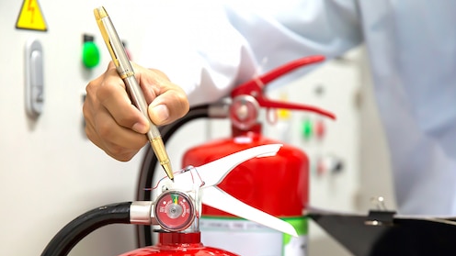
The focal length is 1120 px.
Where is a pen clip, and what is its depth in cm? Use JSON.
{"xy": [113, 43], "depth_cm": 80.9}
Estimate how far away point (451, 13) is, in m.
1.15
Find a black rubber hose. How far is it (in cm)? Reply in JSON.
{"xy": [152, 165], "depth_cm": 102.7}
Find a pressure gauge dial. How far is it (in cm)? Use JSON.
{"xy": [175, 211], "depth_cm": 81.2}
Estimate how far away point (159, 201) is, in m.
0.81
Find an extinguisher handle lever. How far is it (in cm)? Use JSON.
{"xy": [222, 198], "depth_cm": 83.1}
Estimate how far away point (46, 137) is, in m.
0.98
